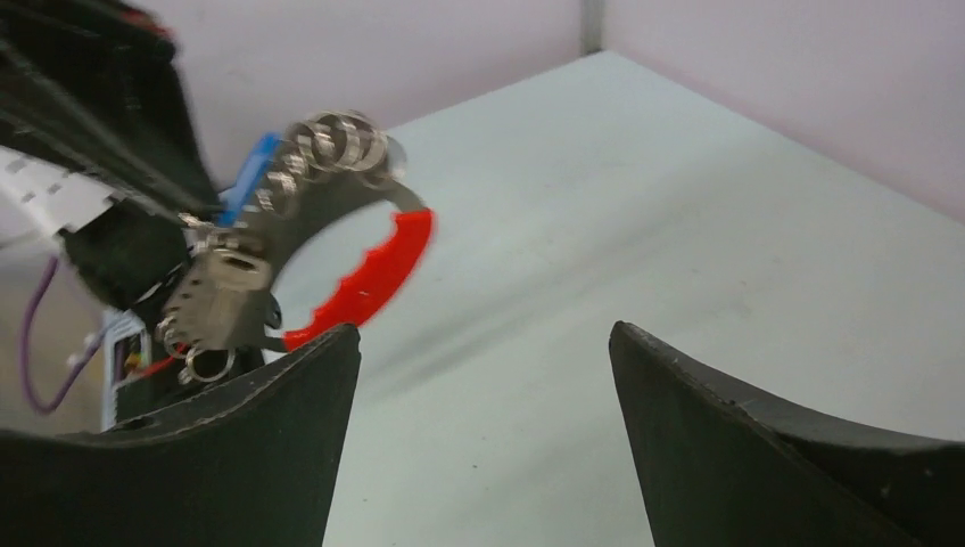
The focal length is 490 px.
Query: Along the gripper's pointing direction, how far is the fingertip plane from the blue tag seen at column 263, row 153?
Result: 8.8 centimetres along the approach axis.
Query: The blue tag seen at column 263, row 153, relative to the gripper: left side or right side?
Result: Left, no doubt.
